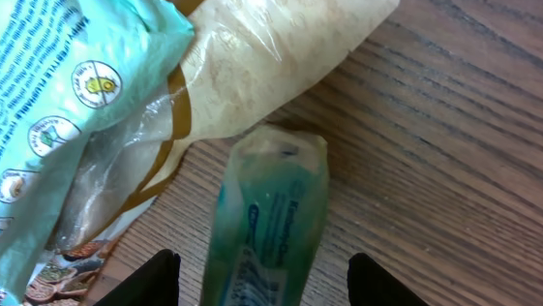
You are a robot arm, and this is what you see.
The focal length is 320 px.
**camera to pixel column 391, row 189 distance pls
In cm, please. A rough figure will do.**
12 cm

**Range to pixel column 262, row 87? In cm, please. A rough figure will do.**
11 cm

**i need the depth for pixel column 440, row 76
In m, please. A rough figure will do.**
0.11 m

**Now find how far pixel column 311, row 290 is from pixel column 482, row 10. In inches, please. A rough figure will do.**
5 in

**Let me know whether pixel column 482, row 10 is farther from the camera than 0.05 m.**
yes

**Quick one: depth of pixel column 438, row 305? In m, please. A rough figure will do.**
0.12 m

